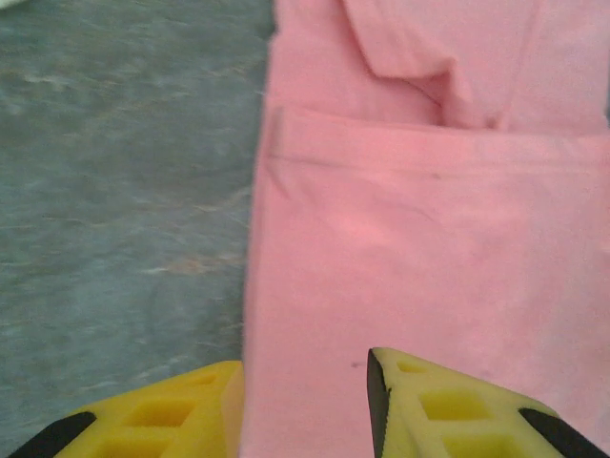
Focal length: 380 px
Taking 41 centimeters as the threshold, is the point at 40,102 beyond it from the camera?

no

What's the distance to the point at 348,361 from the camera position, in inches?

~8.2 inches

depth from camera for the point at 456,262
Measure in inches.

~8.9 inches

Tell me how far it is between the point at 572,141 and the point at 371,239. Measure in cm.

~15.6 centimeters

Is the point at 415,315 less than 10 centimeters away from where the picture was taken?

no

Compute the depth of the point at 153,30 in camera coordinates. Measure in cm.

~21.6 centimeters

